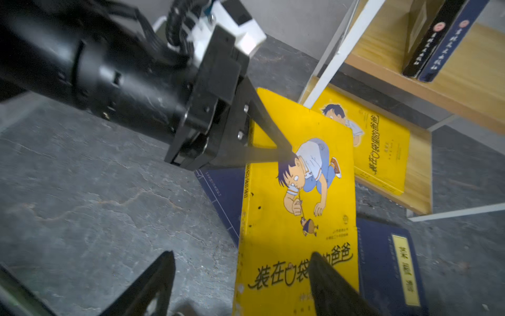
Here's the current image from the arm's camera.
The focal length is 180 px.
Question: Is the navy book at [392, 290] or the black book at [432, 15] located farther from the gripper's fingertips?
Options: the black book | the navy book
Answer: the navy book

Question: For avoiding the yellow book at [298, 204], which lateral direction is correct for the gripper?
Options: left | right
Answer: left

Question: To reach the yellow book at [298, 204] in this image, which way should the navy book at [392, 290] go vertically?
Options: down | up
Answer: up

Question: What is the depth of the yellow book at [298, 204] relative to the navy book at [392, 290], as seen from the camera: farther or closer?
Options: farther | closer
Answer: closer

